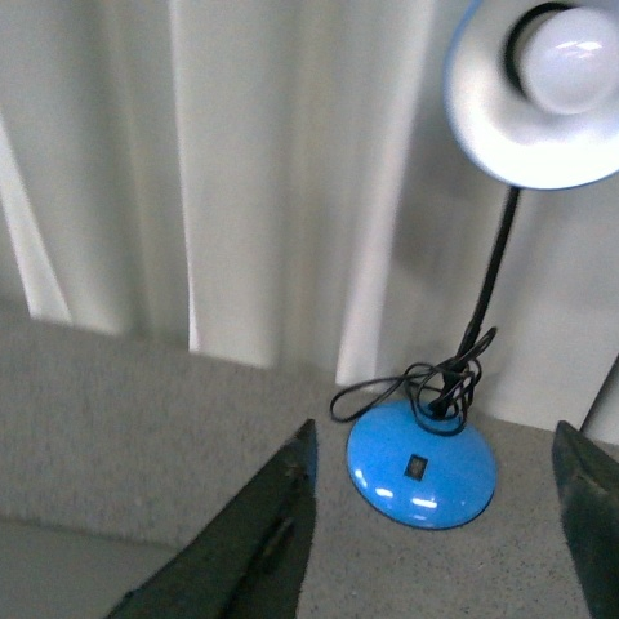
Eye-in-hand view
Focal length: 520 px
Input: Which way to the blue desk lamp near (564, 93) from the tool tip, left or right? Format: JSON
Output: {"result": "right"}
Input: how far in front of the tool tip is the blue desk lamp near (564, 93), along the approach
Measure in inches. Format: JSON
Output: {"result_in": 8.0}
